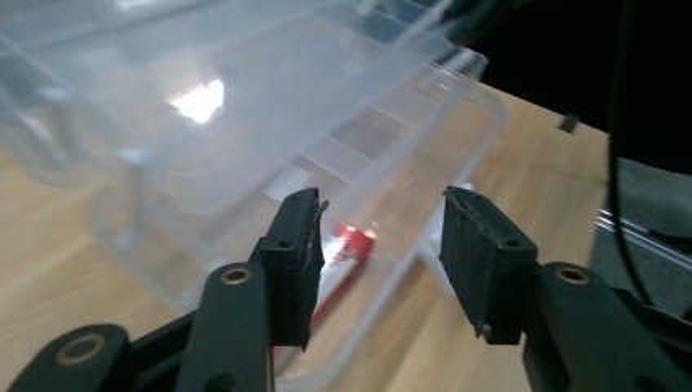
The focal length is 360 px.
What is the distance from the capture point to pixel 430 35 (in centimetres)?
25.3

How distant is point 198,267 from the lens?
31.1 centimetres

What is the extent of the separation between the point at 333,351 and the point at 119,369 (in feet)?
0.788

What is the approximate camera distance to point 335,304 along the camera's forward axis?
0.300 metres

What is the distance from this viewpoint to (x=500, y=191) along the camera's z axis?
1.322 ft

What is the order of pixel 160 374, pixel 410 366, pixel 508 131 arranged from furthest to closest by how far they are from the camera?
pixel 508 131 > pixel 410 366 > pixel 160 374

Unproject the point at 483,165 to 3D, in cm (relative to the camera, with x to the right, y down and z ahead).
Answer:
(16.7, -3.7, 43.0)

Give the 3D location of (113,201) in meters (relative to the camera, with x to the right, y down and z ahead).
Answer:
(-0.231, 0.005, 0.349)

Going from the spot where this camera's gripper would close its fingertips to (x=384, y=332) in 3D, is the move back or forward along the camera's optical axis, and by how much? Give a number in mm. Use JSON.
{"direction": "forward", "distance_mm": 175}

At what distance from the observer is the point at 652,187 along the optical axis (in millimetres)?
1763

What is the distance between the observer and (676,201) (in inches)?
67.18

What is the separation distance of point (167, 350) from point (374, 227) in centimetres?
29.6

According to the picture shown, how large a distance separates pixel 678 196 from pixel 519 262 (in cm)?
230.2

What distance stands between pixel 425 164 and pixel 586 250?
0.188 metres

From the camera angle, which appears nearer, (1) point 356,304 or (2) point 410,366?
(2) point 410,366

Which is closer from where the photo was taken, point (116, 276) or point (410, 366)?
point (410, 366)

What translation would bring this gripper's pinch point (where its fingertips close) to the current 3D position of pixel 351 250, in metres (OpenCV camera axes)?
(-0.005, 0.039, 0.191)

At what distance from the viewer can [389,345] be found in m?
0.282

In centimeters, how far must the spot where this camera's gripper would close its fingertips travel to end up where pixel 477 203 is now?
3.3

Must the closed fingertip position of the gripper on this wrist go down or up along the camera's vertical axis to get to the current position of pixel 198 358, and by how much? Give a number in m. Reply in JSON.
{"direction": "down", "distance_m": 0.017}

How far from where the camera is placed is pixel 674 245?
1.526 meters

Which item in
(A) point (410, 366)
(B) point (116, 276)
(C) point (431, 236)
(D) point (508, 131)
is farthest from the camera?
(D) point (508, 131)

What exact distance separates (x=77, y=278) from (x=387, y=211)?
28.4 centimetres

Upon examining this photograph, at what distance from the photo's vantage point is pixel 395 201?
0.380 m

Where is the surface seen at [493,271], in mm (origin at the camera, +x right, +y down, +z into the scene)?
(31, 16, 74)

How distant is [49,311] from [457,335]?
0.327 metres
